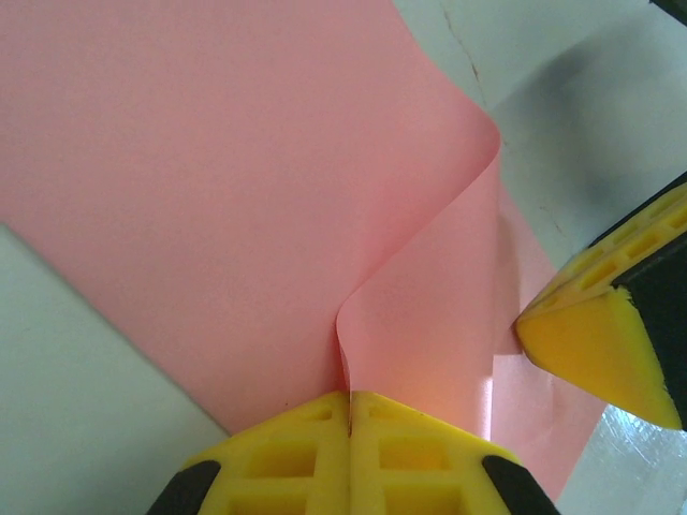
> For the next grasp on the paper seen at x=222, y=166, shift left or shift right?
left
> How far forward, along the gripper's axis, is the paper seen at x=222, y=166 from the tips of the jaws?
about 15 millimeters
